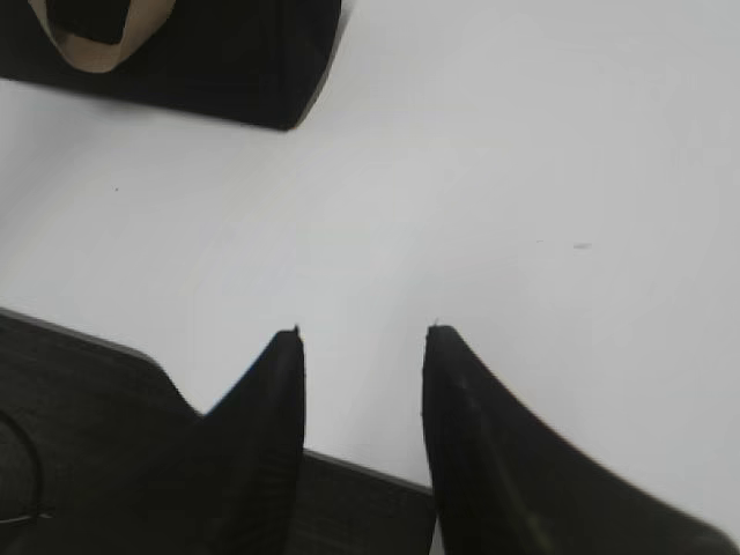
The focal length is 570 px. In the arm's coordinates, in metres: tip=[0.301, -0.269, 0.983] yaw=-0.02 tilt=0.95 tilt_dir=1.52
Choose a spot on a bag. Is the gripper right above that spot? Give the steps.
Bag: at (94, 57)
Going straight down, the gripper lands at: (342, 502)
Gap right in the image ≈ -0.168 m
Gap up in the image ≈ 0.269 m
Image right, in the arm's axes = (cos(yaw), sin(yaw)) = (cos(-0.02), sin(-0.02)) = (1.000, -0.020)
Image up, in the arm's axes = (-sin(yaw), cos(yaw)) = (0.020, 1.000)
Move = gap right · image right + gap up · image up = -0.168 · (1.000, -0.020) + 0.269 · (0.020, 1.000) = (-0.163, 0.272) m
Goal = tip + move = (0.301, -0.269) + (-0.163, 0.272) = (0.138, 0.003) m
Distance to move = √((-0.163)² + 0.272²) = 0.317 m
Lined up (within 0.02 m)? 0.317 ≥ 0.02, so no
